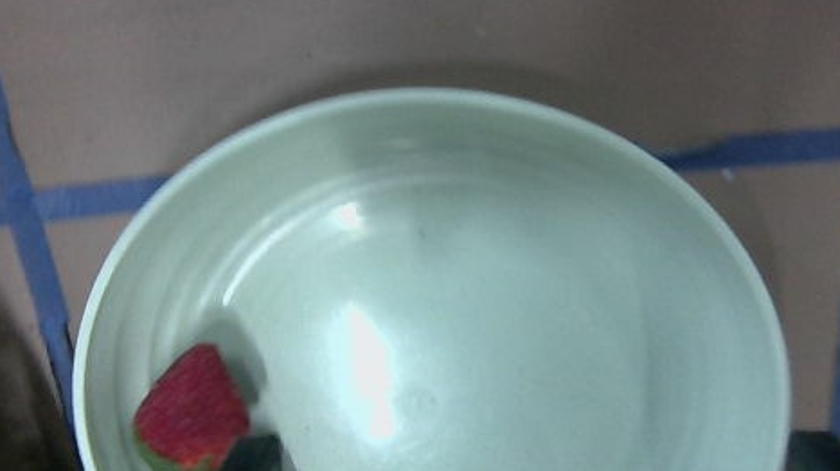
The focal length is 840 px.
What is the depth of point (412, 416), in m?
0.252
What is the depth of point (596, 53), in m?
0.217
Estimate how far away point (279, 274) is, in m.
0.236
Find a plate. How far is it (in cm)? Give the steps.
Position in the image: (473, 301)
Edges: (74, 391), (790, 391)
Size in the image = 790 − 74 = 716 px
Real size ≈ 19.1 cm
Depth = focal length × real size ÷ size in the image = 840 × 19.1 ÷ 716 = 22.4 cm
